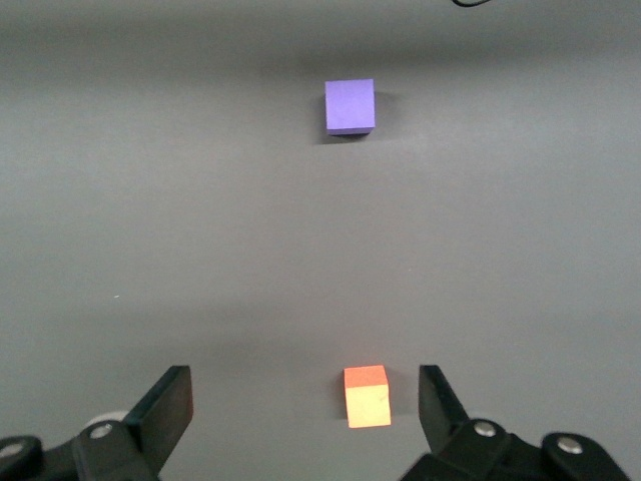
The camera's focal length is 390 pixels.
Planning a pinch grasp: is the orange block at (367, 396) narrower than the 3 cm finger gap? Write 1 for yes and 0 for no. 0
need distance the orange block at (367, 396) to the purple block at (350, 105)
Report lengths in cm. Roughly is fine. 40
